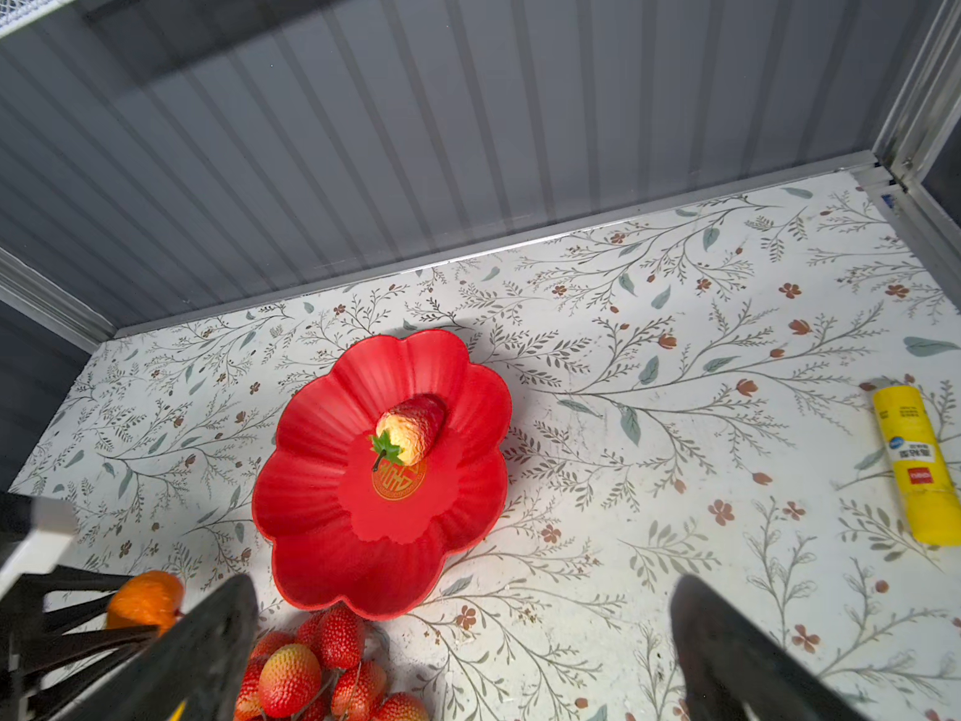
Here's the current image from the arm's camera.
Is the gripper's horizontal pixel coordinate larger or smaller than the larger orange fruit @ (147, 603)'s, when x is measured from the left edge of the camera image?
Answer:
larger
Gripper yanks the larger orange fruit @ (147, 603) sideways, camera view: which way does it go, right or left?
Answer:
right
